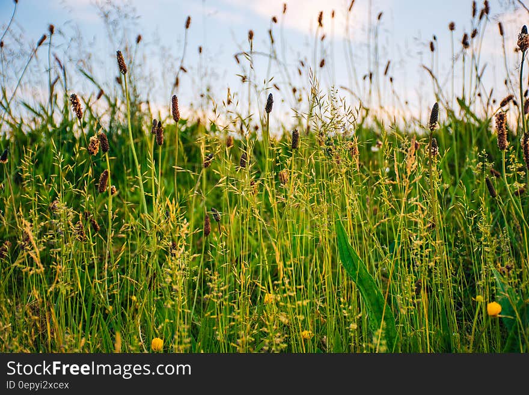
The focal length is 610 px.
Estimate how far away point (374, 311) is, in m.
0.50
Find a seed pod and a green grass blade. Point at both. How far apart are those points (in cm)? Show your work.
Seed pod: pixel (501, 131), depth ≈ 47.1 cm
Green grass blade: pixel (367, 290), depth ≈ 49.9 cm
Gap across the image ≈ 16.2 cm
Depth gap = 49.9 - 47.1 = 2.8 cm
Total distance = √(gap across the image² + depth gap²) = √(16.2² + 2.8²) = 16.4 cm
